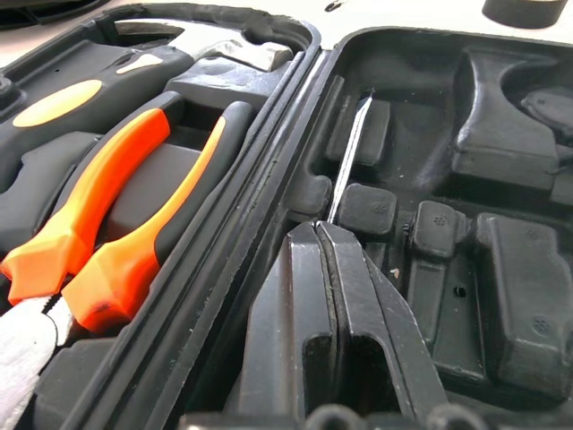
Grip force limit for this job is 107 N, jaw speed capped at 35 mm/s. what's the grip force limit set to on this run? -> The grip force limit is 107 N.
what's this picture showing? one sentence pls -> A gripper's dark jaws point at a thin metal shaft above an open molded case, with hand tools stored in the left half and mostly empty recesses on the right.
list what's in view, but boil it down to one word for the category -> Tools
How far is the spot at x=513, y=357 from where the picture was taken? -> 8.4 centimeters
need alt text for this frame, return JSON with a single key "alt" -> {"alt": "Black gripper jaws over an open black tool case, with orange-and-black pliers and a hammer on the left side"}
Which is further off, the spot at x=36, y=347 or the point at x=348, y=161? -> the point at x=348, y=161
